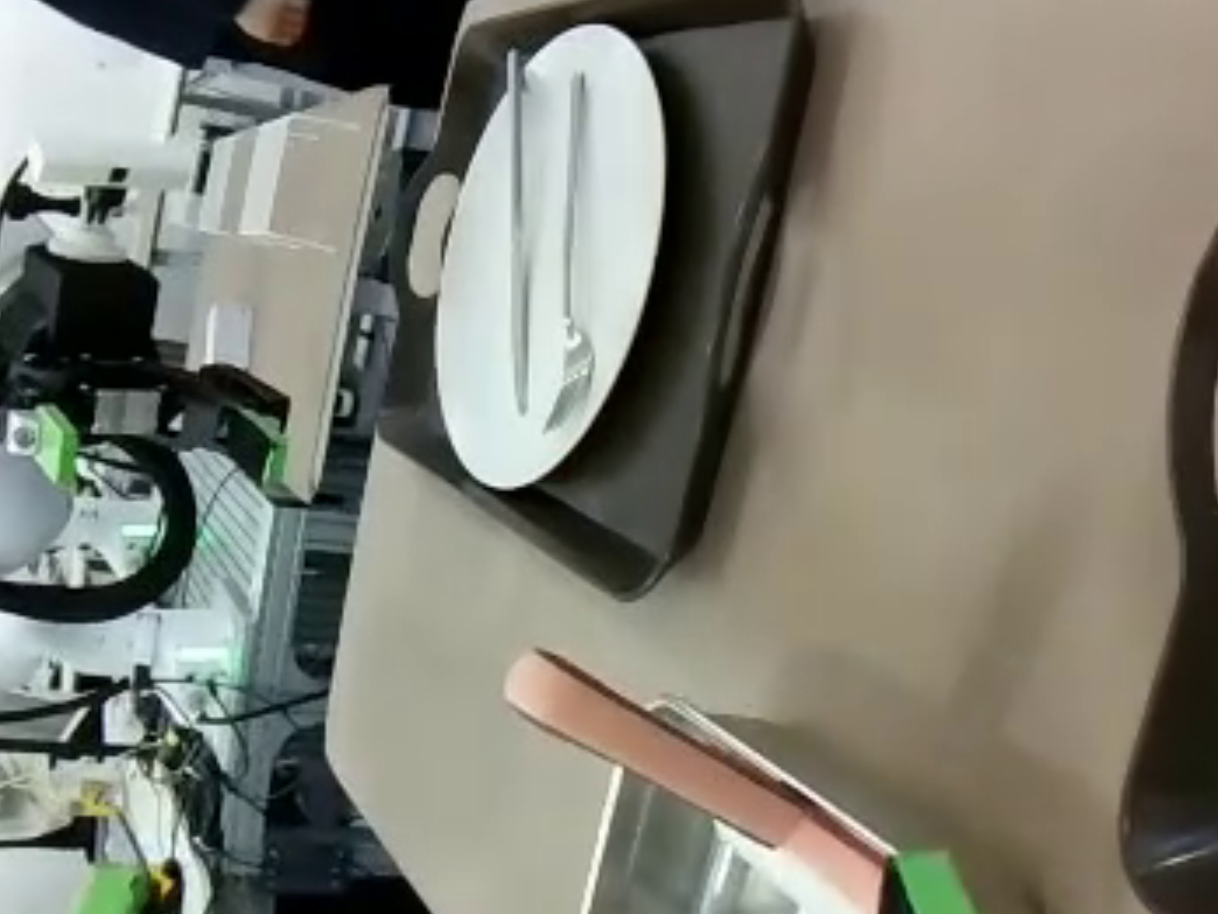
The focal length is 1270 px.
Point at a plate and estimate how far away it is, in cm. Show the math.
Position in the image: (509, 446)
Edge pixels: (498, 489), (601, 27)
Size in the image = √((601 - 498)² + (489 - 27)²) = 473 px
Real size ≈ 25.4 cm
Depth = focal length · real size / size in the image = 1270 · 25.4 / 473 = 68.2 cm
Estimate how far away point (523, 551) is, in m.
0.699
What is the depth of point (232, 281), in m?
2.117
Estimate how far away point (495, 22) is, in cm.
78.1
